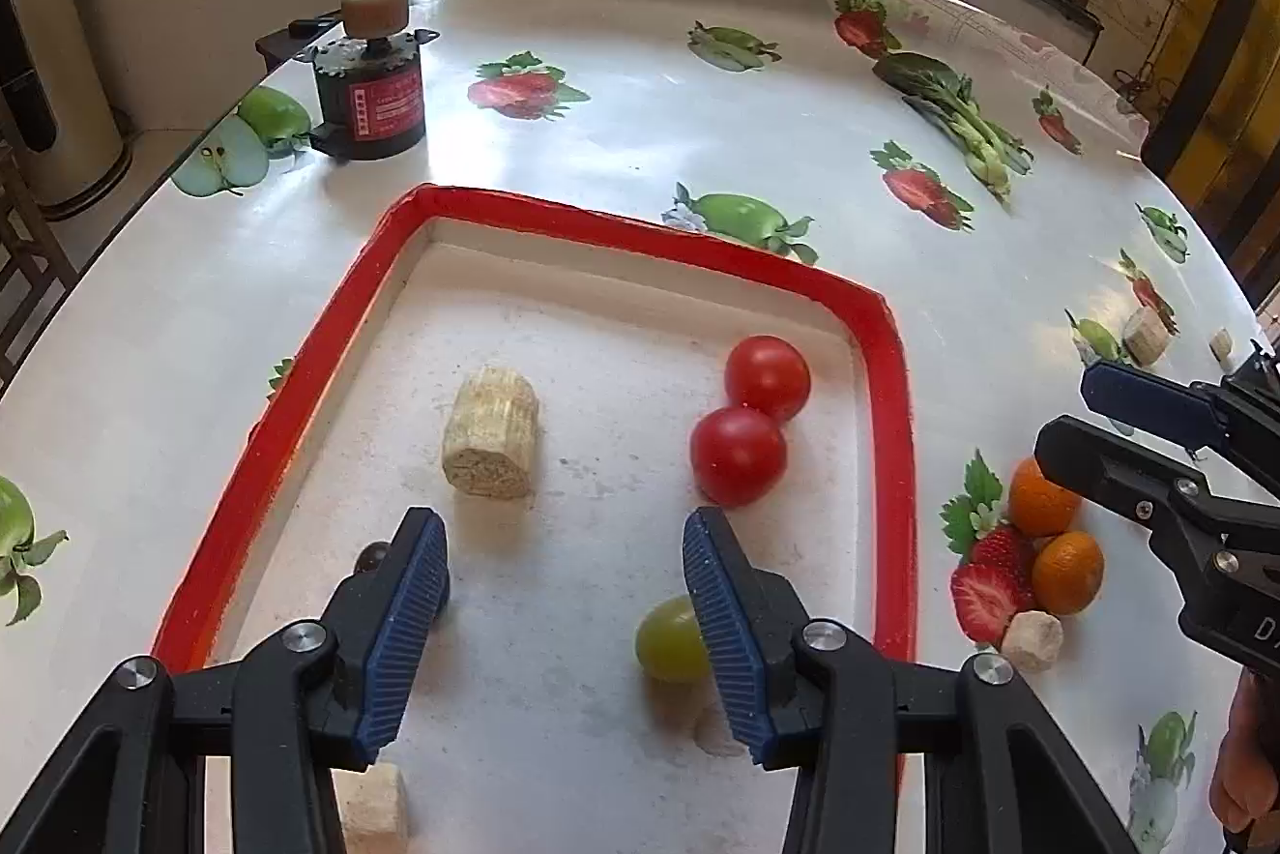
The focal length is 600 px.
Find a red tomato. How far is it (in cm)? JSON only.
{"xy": [735, 447], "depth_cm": 17.5}
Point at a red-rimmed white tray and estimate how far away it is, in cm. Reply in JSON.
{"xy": [584, 835], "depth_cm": 12.9}
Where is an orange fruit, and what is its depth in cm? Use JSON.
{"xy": [1040, 508], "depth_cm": 17.5}
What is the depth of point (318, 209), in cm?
26.7
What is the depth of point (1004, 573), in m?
0.182
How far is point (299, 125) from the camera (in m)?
0.295
